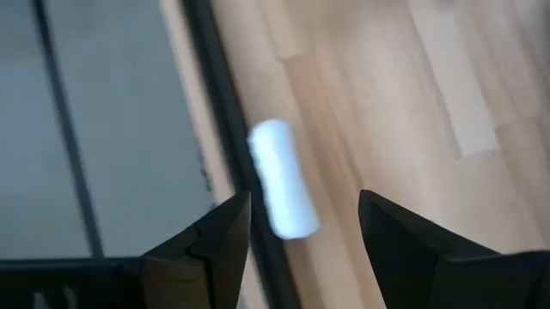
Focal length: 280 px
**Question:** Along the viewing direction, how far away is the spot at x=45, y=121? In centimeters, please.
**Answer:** 108.5 cm

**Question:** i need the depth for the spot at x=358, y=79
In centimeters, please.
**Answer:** 18.9 cm

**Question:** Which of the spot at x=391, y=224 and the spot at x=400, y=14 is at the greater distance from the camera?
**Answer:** the spot at x=400, y=14

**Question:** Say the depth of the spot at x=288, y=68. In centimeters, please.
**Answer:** 19.8 cm

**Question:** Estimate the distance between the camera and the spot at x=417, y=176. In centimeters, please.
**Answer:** 18.3 cm

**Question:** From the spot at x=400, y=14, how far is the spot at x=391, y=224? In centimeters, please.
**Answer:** 16.2 cm

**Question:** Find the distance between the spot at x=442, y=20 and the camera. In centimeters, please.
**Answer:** 17.8 cm

